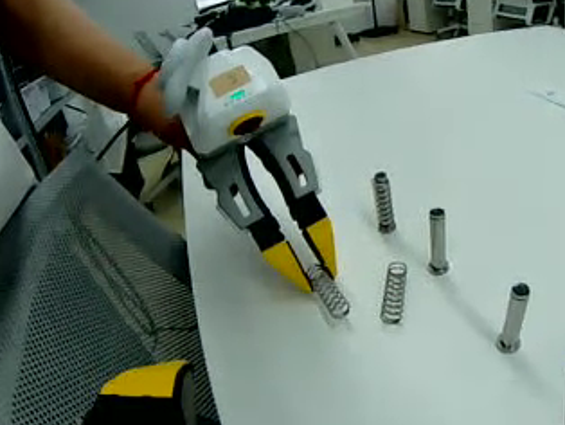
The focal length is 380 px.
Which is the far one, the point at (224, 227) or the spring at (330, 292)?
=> The point at (224, 227)
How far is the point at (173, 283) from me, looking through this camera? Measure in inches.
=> 15.5 inches
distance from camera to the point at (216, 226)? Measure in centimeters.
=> 43.2 centimeters
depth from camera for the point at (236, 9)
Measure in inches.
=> 86.9 inches
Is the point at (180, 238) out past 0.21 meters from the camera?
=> Yes
